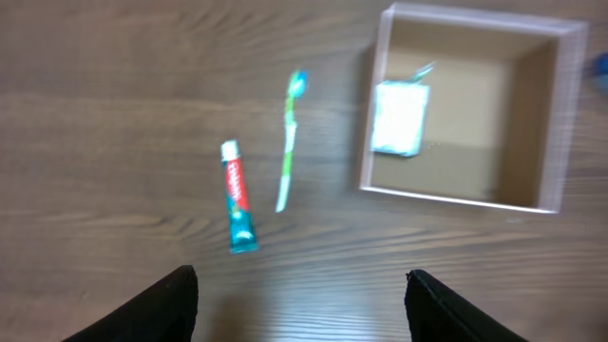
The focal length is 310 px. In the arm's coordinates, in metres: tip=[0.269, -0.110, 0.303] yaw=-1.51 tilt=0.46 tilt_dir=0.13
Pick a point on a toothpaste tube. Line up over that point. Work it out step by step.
Toothpaste tube: at (243, 242)
Where the gripper would land: (312, 197)
Gap right in the picture ≈ -0.090 m
Gap up in the picture ≈ -0.060 m
Picture right, in the arm's axes = (cos(yaw), sin(yaw)) = (cos(-1.51), sin(-1.51)) = (0.061, -0.998)
Picture up, in the arm's axes = (-sin(yaw), cos(yaw)) = (0.998, 0.061)
Move = gap right · picture right + gap up · picture up = -0.090 · (0.061, -0.998) + (-0.060) · (0.998, 0.061) = (-0.065, 0.086) m
New position = tip + move = (0.269, -0.110) + (-0.065, 0.086) = (0.204, -0.024) m
Length of the move = √((-0.065)² + 0.086²) = 0.108 m
Lined up before moving (within 0.02 m)? 0.108 ≥ 0.02, so no
